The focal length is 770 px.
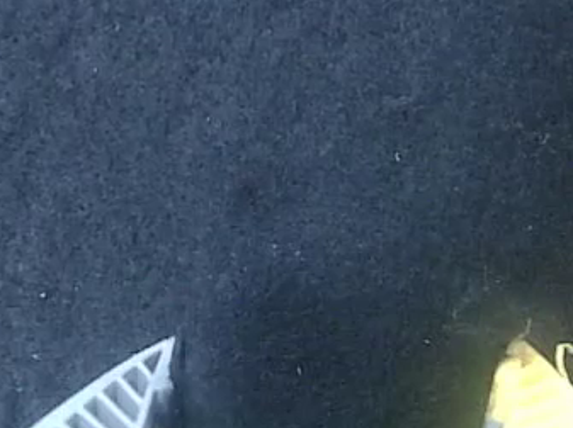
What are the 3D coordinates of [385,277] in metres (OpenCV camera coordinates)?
(0.019, 0.013, 0.152)

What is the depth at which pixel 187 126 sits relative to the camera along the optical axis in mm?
151

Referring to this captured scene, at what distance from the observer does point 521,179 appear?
15.6 cm

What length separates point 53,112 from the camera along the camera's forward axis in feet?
0.49

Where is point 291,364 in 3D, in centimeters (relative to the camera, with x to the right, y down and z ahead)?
(0.1, 2.9, 14.9)

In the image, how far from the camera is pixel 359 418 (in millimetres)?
149

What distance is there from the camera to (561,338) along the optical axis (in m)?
0.15

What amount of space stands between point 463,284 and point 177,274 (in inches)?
2.21

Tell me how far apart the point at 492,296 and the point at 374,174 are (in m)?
0.03

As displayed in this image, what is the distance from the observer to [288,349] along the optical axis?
0.489 ft

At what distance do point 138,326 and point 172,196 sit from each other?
2.6 cm

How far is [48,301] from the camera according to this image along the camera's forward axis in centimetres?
14.5

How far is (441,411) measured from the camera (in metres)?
0.15

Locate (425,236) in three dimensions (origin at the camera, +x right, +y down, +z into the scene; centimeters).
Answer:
(2.8, 0.5, 15.3)

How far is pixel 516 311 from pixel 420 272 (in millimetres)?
21

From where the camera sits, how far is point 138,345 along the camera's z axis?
0.15 m

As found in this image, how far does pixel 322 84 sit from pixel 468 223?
0.04 m

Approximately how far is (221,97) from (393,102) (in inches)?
1.34
